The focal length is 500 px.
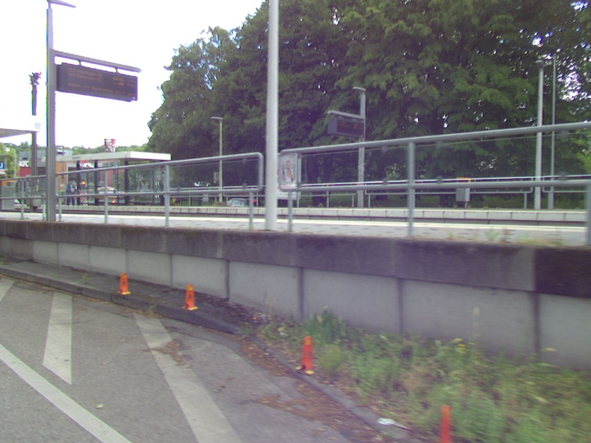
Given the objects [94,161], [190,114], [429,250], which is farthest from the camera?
[190,114]

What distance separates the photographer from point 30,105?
23.4 m

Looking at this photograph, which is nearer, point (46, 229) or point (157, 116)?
point (46, 229)

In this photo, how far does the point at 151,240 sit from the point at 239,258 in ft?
5.98

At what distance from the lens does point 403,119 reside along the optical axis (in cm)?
2706

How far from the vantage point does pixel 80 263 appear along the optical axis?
28.5 feet

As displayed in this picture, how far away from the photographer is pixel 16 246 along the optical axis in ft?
34.7

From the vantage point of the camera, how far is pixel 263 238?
556 centimetres

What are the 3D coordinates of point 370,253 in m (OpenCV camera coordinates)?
(0.71, 0.29, 4.65)

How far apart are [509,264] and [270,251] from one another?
2.54 metres

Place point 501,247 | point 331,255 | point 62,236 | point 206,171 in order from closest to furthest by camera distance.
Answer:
point 501,247 < point 331,255 < point 62,236 < point 206,171

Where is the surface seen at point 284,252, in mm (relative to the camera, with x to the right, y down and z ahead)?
(-123, 327, 5390)

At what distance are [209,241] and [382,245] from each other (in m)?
2.47

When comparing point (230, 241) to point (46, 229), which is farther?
point (46, 229)

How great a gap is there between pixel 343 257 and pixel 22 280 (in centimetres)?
677

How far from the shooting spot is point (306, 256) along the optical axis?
16.9 feet

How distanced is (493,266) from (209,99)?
39383 mm

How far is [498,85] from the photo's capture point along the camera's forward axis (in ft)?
75.0

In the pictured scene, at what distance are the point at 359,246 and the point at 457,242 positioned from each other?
3.23 ft

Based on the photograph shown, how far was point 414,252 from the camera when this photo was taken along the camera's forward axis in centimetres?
437

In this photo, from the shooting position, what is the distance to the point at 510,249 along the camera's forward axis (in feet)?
12.5

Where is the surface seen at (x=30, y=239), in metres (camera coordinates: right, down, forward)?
(-5.23, 0.34, 9.82)

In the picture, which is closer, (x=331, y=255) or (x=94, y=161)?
(x=331, y=255)
